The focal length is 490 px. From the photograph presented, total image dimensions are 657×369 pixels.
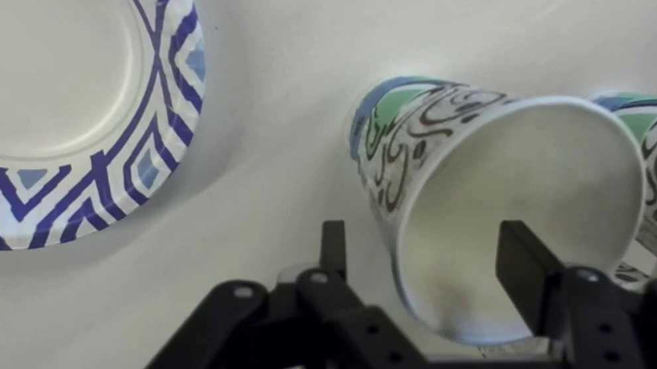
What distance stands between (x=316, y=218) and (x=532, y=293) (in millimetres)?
136

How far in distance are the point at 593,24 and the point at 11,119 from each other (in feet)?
0.910

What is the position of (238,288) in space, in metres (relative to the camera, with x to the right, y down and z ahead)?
(-0.021, 0.025, 0.116)

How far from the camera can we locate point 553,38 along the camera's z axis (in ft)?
0.810

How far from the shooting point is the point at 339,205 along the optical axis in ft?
0.842

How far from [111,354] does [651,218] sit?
0.893 feet

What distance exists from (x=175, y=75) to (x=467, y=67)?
0.140 m

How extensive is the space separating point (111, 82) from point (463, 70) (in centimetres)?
16.3

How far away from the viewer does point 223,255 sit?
253 mm

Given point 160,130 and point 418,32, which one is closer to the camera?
point 160,130

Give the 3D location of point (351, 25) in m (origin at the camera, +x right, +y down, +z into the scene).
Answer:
(0.011, -0.073, 0.223)

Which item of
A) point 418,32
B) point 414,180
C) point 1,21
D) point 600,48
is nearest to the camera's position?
point 414,180

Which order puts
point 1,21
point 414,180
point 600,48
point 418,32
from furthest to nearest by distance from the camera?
point 600,48, point 418,32, point 1,21, point 414,180

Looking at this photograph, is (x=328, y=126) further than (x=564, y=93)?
No

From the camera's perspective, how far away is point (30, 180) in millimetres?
210

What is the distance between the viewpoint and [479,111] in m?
0.144

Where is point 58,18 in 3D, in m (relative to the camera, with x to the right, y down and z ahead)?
(-0.107, -0.066, 0.196)

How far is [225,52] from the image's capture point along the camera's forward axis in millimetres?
216

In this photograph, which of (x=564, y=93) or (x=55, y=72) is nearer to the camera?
(x=55, y=72)

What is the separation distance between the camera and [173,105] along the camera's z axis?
191 millimetres

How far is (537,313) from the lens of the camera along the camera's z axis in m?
0.134

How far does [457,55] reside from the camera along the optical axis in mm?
239
